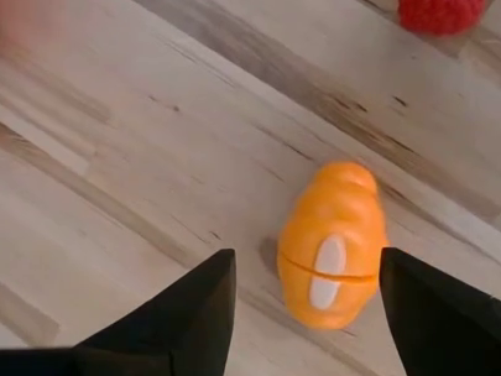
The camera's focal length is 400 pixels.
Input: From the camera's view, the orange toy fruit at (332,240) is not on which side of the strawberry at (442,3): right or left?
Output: right
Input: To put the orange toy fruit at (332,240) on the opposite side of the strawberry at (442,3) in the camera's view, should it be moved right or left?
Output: right
